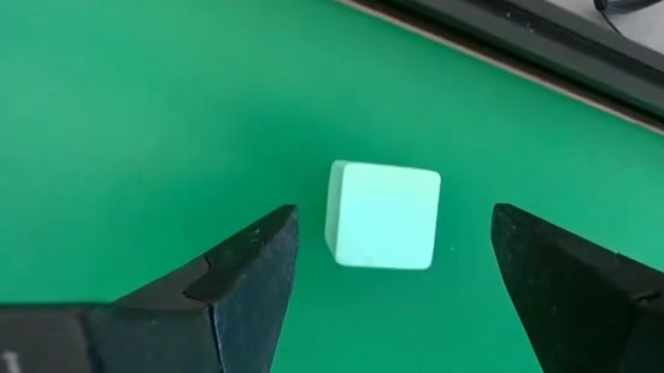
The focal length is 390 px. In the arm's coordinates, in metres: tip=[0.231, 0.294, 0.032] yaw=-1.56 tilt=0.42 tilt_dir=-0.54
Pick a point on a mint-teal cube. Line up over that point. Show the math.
Mint-teal cube: pixel (383, 215)
Where the gripper would land: (390, 225)
Error right in the image ≈ -0.002 m
Error up in the image ≈ 0.003 m
Image right, in the arm's axes = (cos(yaw), sin(yaw)) = (cos(-1.56), sin(-1.56)) = (0.011, -1.000)
Image up, in the arm's axes = (-sin(yaw), cos(yaw)) = (1.000, 0.011)
Move = error right × image right + error up × image up = -0.002 × (0.011, -1.000) + 0.003 × (1.000, 0.011) = (0.003, 0.002) m
Goal = tip + move = (0.231, 0.294) + (0.003, 0.002) = (0.234, 0.296) m
Distance to move = √(0.003² + 0.002²) = 0.004 m
Lined up before moving (within 0.02 m)? 0.004 < 0.02, so yes
